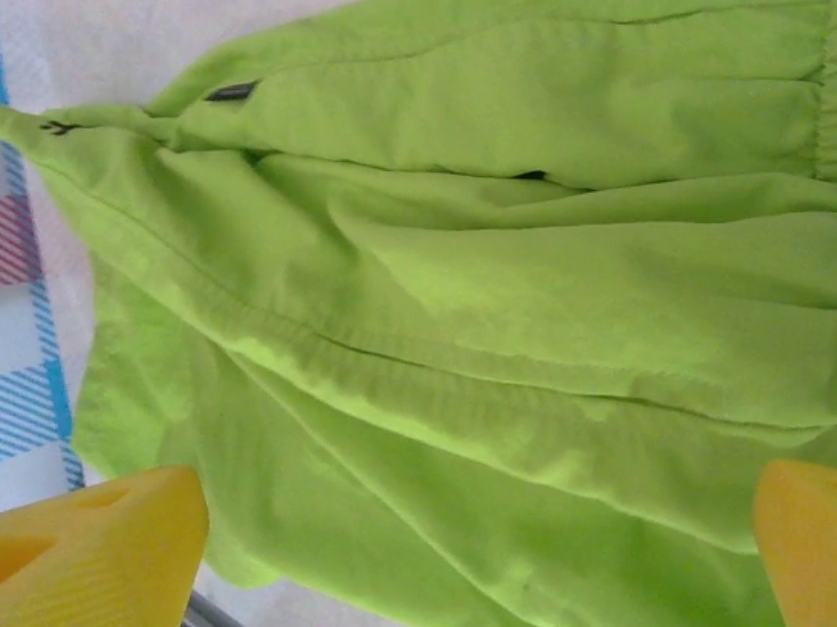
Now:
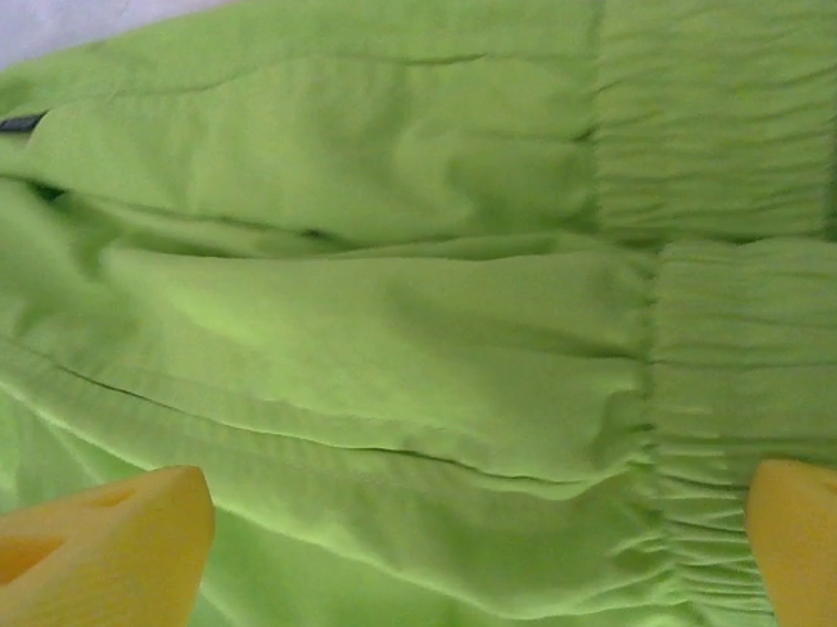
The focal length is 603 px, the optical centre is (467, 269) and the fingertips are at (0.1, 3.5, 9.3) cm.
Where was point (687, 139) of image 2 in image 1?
out of view
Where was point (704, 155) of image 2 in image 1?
out of view
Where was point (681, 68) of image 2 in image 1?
out of view
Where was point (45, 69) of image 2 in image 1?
[256, 43]
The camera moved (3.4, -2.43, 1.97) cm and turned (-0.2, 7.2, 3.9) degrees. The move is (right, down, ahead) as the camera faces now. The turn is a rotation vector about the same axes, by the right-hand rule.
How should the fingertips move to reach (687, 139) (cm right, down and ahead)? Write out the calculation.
Match in image 1: out of view, so can't triangulate
Depth ≈ 12.6 cm
Right of the camera = (x - centre x) * depth / focal length = (687 - 467) * 12.6 / 603 = 4.6 cm
Down from the camera = (y - centre y) * depth / focal length = (139 - 269) * 12.6 / 603 = -2.7 cm
From the fingertips = (right, down, depth) - fingertips = (4.6, -2.7, 12.6) - (0.1, 3.5, 9.3) = (4.5, -6.2, 3.3) cm
Between the fingers? no
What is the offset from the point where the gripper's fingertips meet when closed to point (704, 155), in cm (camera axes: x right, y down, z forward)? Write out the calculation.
Match in image 1: out of view, so can't triangulate
Depth ≈ 12.5 cm
Right of the camera = (x - centre x) * depth / focal length = (704 - 467) * 12.5 / 603 = 4.9 cm
Down from the camera = (y - centre y) * depth / focal length = (155 - 269) * 12.5 / 603 = -2.4 cm
From the fingertips = (right, down, depth) - fingertips = (4.9, -2.4, 12.5) - (0.1, 3.5, 9.3) = (4.8, -5.9, 3.2) cm
Between the fingers? no
